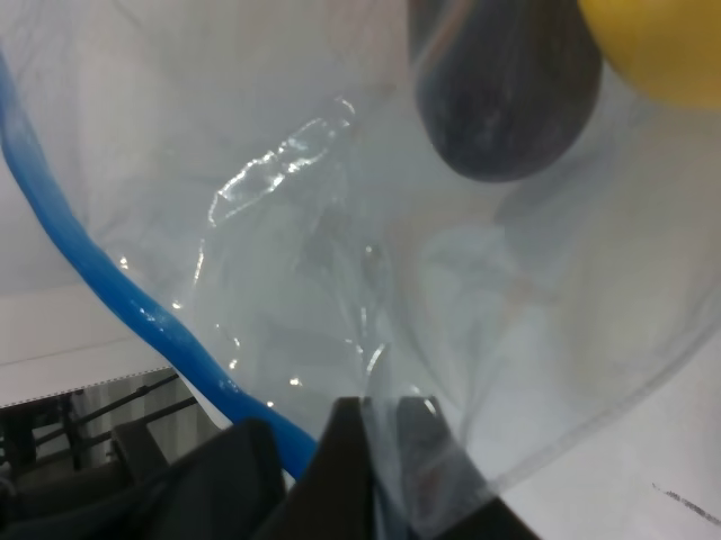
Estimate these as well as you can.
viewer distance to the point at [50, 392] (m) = 1.37
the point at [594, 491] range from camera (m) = 0.25
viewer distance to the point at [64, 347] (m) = 1.37
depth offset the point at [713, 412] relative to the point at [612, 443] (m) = -0.03
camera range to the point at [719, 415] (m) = 0.21
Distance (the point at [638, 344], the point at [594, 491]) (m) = 0.07
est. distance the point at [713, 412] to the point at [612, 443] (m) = 0.04
